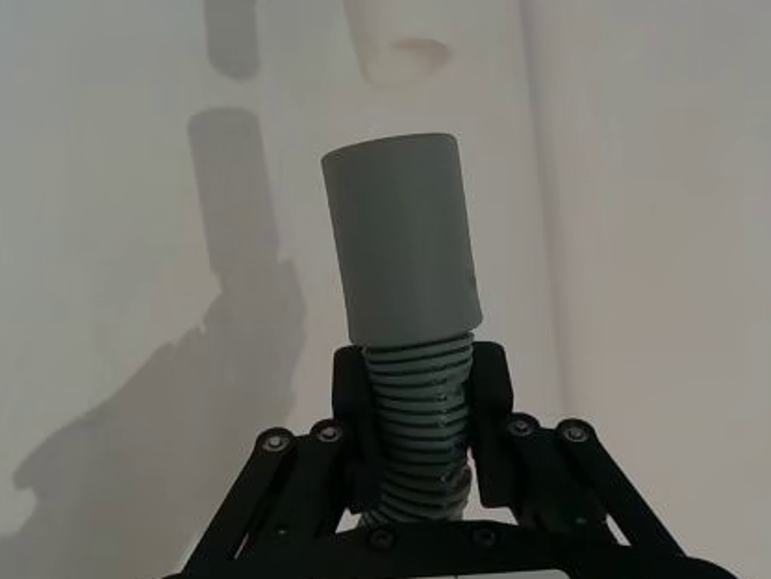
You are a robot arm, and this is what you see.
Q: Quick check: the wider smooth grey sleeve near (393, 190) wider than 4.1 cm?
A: Nope.
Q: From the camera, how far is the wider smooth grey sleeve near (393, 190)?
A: Approximately 15.9 cm.
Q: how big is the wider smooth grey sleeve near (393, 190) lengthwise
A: Approximately 4.4 cm.
